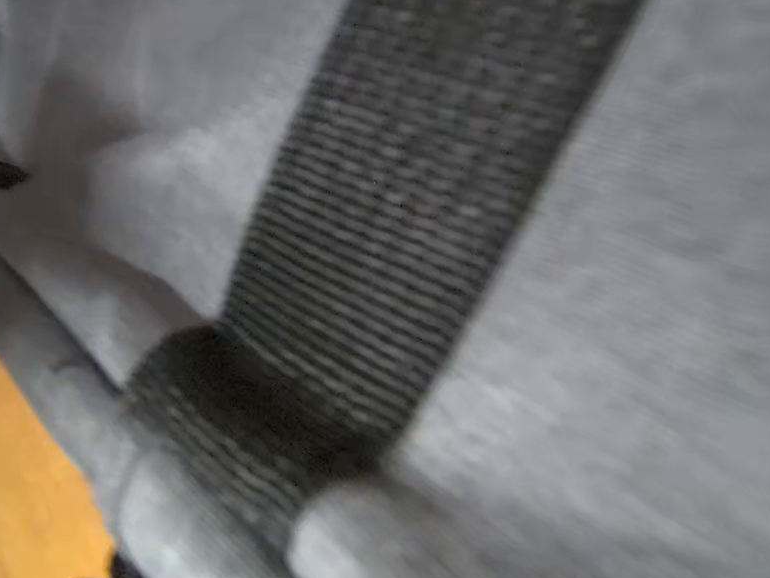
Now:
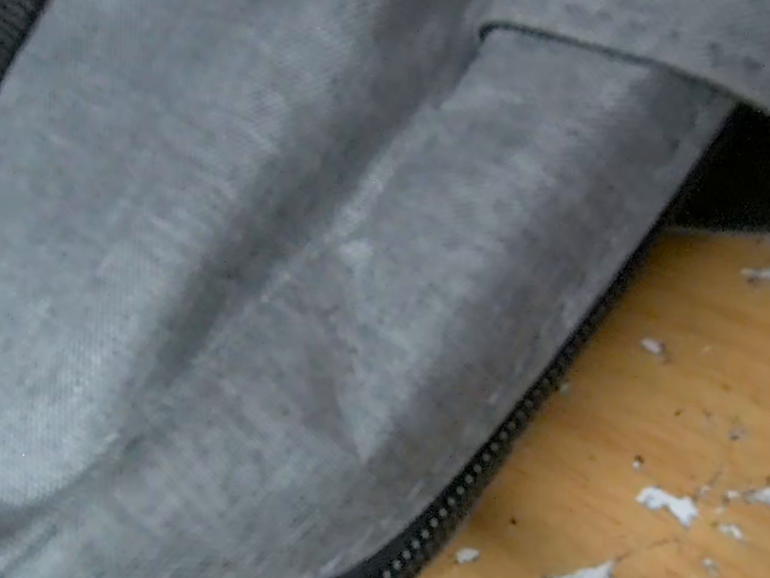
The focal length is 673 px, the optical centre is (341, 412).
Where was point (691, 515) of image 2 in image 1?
out of view
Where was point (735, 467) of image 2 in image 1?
out of view
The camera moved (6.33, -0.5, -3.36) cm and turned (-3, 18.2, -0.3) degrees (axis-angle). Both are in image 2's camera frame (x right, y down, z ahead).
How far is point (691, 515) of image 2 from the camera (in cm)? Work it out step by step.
Match in image 1: out of view, so can't triangulate
Depth by eye ≈ 10.8 cm
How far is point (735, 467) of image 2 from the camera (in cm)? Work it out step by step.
Match in image 1: out of view, so can't triangulate
Depth by eye ≈ 10.7 cm
